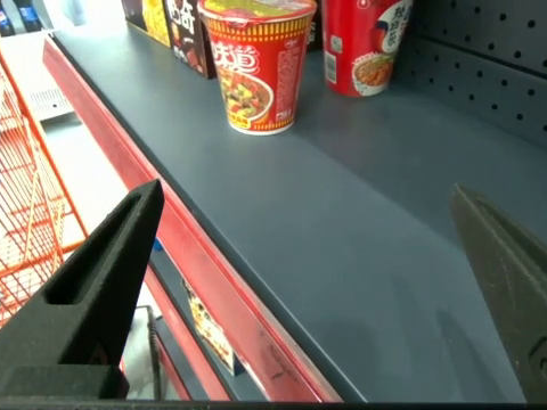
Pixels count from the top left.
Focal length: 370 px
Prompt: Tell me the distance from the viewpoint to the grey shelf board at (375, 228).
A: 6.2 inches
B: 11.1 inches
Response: B

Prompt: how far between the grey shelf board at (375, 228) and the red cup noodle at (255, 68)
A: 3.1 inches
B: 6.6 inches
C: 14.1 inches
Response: B

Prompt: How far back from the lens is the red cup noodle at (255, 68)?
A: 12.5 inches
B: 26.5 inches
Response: A

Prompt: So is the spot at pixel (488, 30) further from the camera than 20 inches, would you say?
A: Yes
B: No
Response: B

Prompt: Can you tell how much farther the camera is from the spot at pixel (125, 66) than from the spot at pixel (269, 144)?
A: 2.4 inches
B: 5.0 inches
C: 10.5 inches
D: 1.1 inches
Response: B

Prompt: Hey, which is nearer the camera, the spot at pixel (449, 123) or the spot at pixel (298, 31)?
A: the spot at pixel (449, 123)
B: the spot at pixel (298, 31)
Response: B

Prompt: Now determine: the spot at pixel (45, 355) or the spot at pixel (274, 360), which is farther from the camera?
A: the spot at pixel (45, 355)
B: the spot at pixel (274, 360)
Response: B

